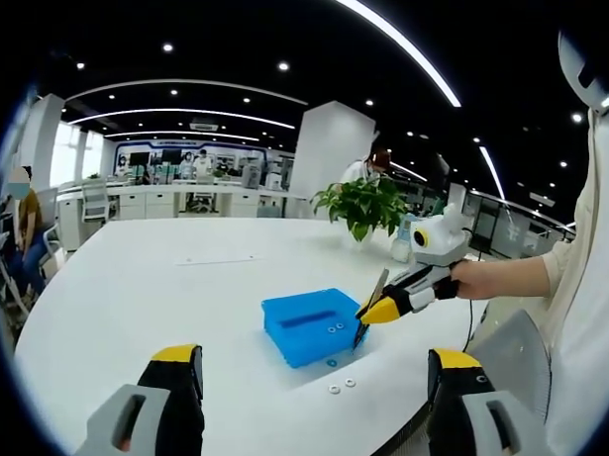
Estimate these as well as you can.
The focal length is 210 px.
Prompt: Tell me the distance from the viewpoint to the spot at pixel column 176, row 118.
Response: 4.085 m.

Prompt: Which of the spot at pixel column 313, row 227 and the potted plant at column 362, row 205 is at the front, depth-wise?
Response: The potted plant at column 362, row 205.

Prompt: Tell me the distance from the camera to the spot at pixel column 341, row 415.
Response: 0.176 m.

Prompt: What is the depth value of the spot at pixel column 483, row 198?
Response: 3.926 m.

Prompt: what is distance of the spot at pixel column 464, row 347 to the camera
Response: 0.296 m.

